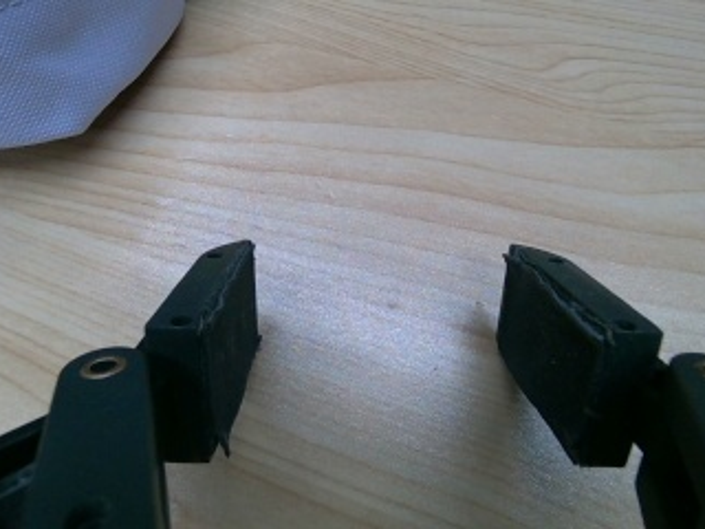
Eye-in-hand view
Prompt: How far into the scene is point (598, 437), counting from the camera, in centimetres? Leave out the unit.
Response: 7.0

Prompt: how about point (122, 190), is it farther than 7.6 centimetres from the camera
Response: Yes

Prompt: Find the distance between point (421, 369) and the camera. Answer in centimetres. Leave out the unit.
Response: 10.2

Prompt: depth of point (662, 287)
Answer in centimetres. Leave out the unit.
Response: 11.4

